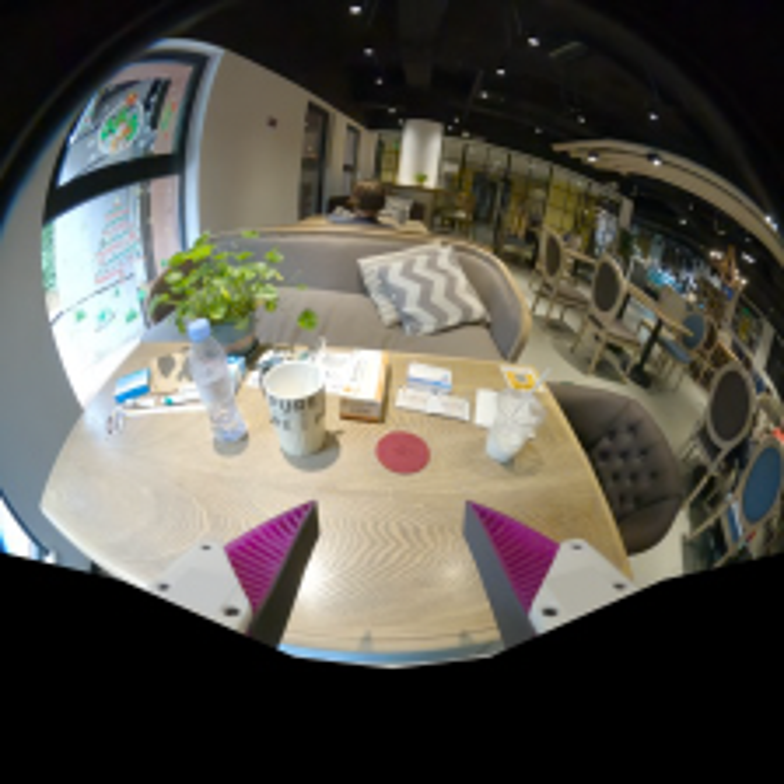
### Guess the length of the pale cylindrical ribbed cup. Measure in metres. Round it.
0.15

### distance the light wooden table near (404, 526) and the round red coaster near (404, 453)
Measure in metres. Round it.
0.14

### Would you mind estimating how wide the pale cylindrical ribbed cup is, in metres? Round it.
0.08

